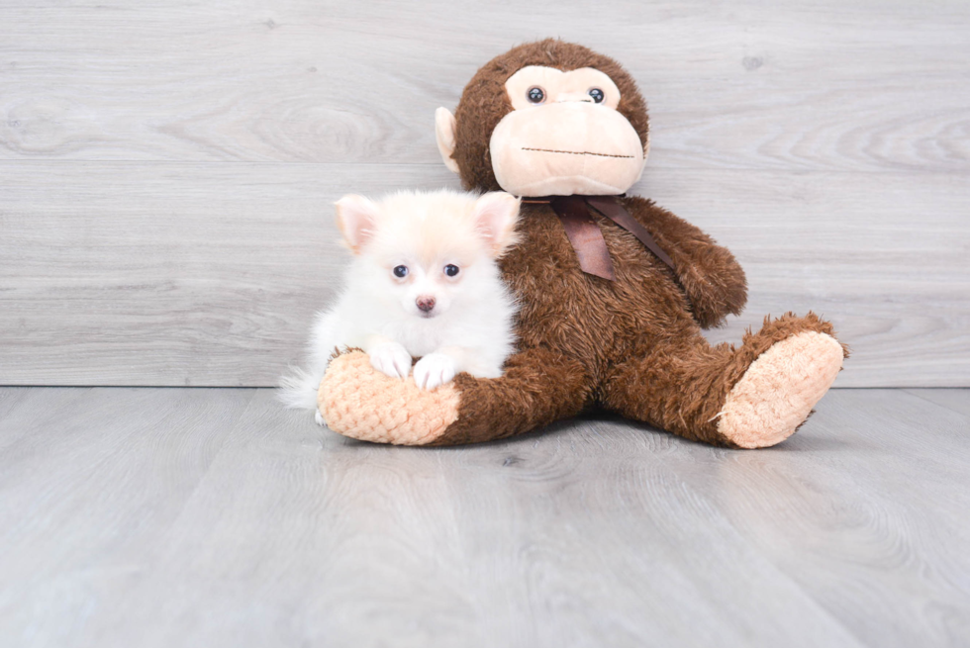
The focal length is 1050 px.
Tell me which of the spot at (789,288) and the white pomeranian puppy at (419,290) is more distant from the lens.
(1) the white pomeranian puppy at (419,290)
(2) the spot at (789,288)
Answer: (2)
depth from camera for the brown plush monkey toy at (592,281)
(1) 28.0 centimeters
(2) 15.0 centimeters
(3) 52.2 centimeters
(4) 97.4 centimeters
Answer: (4)
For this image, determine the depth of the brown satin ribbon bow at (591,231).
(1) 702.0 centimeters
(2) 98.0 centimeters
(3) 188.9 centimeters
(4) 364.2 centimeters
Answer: (2)
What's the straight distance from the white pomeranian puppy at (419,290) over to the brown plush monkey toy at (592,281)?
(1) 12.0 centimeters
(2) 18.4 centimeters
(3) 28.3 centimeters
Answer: (2)
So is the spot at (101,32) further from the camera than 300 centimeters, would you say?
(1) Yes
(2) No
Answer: (2)
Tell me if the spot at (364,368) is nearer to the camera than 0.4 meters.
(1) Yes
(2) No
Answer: (2)
